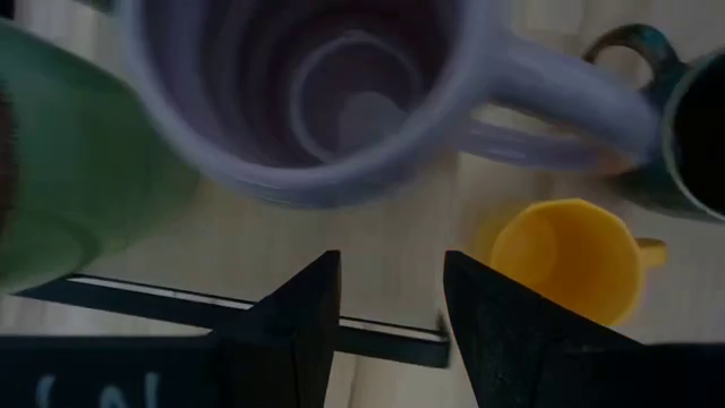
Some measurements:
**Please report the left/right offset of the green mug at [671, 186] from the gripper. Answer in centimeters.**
right: 15.9 centimeters

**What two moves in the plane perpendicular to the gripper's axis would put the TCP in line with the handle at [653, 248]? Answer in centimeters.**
right: 17.0 centimeters; down: 4.7 centimeters

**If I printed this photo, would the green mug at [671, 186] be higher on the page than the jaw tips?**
yes

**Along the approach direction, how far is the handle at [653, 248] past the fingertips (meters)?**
about 0.110 meters

